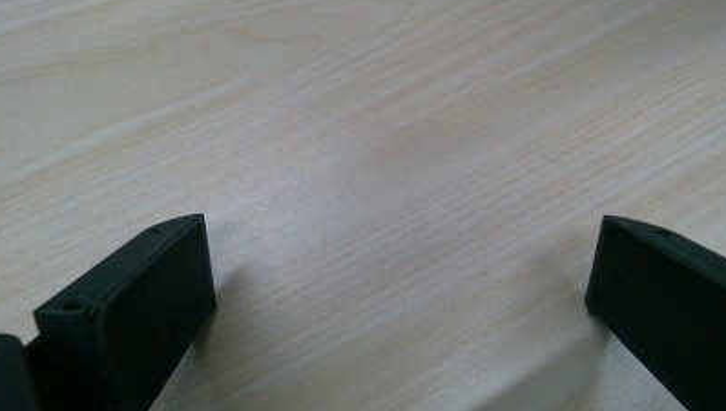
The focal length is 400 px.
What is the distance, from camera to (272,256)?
10.3 cm

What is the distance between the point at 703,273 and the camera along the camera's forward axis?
0.061 meters

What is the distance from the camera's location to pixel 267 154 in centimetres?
11.7

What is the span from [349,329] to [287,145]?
5.7cm

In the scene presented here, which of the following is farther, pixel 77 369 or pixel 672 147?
pixel 672 147

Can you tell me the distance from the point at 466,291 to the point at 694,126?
0.091 m

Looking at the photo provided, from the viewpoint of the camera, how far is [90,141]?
119 mm

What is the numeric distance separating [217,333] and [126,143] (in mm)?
66

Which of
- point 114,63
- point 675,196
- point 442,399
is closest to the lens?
point 442,399

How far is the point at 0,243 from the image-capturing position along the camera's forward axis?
104mm

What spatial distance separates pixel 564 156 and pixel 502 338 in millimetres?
58

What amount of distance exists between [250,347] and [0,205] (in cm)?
8.4

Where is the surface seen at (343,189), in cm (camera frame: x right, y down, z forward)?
(-0.5, -0.5, 11.2)

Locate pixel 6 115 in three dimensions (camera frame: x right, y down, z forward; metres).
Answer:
(-0.113, -0.028, 0.123)

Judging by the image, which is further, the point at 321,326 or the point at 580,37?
the point at 580,37

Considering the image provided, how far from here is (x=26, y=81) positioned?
0.130m

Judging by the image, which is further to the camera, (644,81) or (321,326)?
(644,81)

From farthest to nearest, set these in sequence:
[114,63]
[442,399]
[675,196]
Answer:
[114,63] → [675,196] → [442,399]

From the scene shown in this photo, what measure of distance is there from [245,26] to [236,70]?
21mm

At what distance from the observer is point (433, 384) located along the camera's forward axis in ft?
0.295

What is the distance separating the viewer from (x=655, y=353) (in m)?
0.071

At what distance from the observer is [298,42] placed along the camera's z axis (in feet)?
0.450

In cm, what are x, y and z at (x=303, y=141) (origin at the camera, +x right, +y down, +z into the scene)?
(-1.8, -1.9, 11.9)
